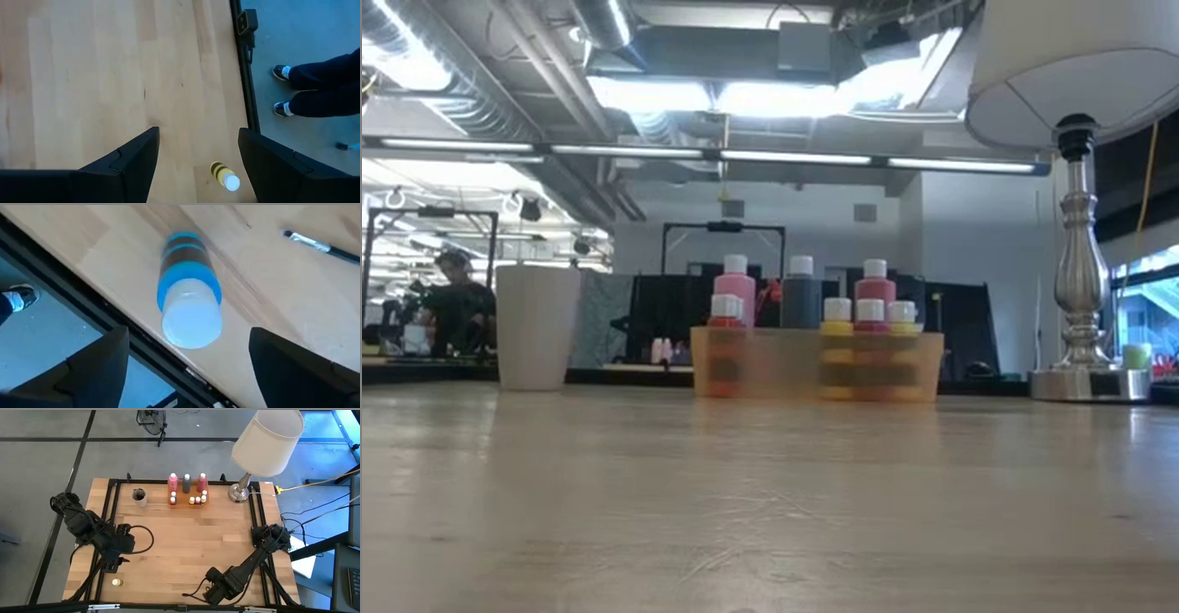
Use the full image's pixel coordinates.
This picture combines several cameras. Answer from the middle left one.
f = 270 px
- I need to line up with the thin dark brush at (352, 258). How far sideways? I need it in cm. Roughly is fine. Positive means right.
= 13
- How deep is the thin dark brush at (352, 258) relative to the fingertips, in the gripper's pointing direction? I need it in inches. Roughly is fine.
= 4
